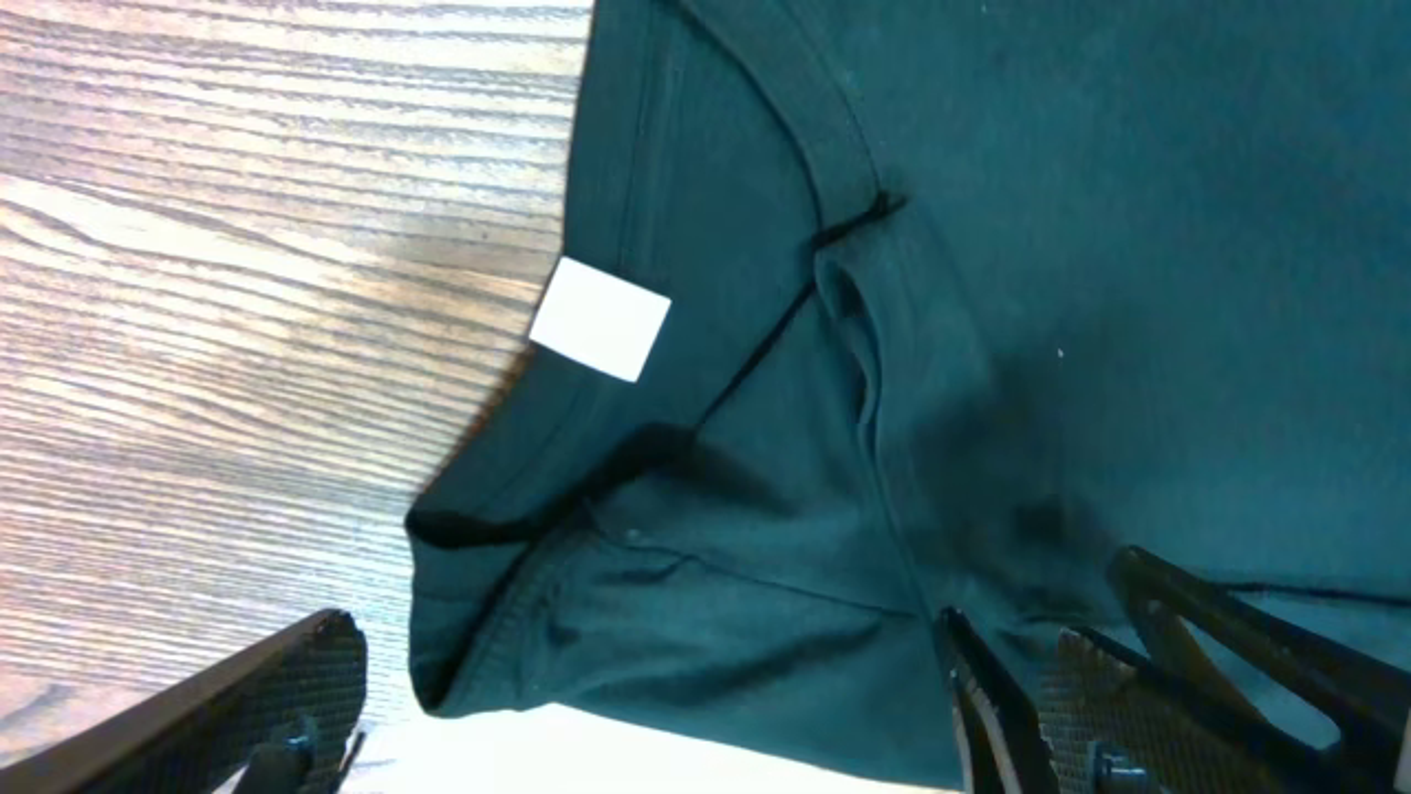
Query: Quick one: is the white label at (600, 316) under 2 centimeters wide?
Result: no
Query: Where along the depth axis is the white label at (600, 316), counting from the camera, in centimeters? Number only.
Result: 21.6
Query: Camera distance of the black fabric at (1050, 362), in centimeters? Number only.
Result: 23.5
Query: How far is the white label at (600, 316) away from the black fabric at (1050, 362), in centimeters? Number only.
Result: 14.7
